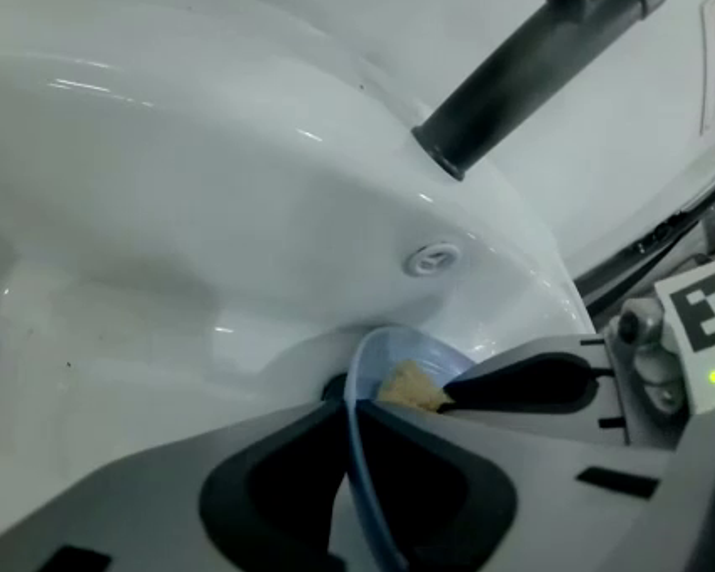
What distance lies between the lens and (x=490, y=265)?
0.554 feet

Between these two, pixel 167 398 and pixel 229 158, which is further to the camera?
pixel 167 398

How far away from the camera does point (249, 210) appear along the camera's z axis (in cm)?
8.9

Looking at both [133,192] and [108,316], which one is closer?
[133,192]

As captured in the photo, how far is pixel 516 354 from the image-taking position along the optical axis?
6.25 inches

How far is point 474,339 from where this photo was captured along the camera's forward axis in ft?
0.877

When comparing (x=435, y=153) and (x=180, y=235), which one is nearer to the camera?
(x=180, y=235)

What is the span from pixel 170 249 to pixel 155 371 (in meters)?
0.065

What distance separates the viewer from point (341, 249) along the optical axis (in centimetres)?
12.0

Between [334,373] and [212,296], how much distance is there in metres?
0.103

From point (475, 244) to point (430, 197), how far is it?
0.048 m

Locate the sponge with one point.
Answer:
(412, 390)

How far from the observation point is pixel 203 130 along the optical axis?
6.1 cm

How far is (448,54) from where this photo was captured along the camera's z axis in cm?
14.8

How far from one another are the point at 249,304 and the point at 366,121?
11.3cm

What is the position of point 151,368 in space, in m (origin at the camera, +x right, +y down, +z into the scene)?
(-0.102, 0.042, 0.101)

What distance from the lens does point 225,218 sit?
8.8 centimetres

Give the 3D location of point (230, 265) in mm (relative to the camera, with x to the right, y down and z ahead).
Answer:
(-58, -9, 107)
